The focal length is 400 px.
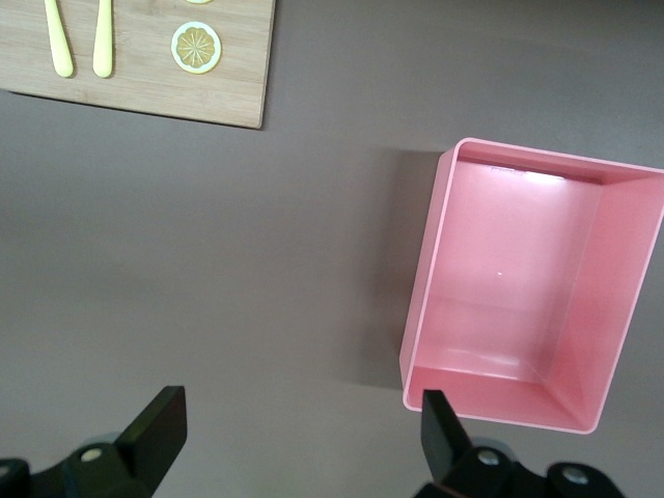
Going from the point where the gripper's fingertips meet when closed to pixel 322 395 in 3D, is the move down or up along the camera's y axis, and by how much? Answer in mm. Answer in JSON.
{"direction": "down", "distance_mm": 153}

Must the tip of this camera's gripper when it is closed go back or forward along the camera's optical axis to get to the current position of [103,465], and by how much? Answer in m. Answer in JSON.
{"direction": "back", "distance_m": 0.065}

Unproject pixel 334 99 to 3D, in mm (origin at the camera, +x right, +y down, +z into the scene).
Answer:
(0, -193, 510)

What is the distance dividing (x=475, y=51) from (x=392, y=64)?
105 mm

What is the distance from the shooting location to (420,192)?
1.747ft

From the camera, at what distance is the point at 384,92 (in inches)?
20.04

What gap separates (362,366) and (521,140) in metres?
0.376

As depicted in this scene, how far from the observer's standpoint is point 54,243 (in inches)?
21.46

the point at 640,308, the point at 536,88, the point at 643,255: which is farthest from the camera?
the point at 640,308

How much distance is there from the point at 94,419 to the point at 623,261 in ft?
2.488

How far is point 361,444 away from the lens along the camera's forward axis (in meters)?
0.601

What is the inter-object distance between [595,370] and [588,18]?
1.440 feet

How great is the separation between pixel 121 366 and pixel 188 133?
34.8cm

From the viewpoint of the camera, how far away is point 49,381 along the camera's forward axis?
1.914 feet

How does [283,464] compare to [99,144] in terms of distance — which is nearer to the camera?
[99,144]

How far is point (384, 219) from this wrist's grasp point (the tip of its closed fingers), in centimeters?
39.7

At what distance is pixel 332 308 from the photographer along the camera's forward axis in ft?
1.845

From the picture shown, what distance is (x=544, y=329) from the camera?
0.567m

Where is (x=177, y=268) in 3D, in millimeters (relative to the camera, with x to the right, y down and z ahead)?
(-216, 24, 552)

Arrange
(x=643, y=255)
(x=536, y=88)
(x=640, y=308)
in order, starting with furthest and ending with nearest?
(x=640, y=308)
(x=536, y=88)
(x=643, y=255)

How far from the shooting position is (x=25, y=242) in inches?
21.45

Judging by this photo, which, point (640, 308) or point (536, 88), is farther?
point (640, 308)

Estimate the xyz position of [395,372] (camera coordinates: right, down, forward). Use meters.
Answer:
(0.088, 0.177, 0.580)

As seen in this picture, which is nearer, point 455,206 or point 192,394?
point 455,206

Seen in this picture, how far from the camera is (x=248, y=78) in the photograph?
491 millimetres

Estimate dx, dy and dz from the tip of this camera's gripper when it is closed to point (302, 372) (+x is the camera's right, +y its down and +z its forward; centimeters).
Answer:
(-3.6, 11.7, 41.6)

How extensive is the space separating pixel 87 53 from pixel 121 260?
263 mm
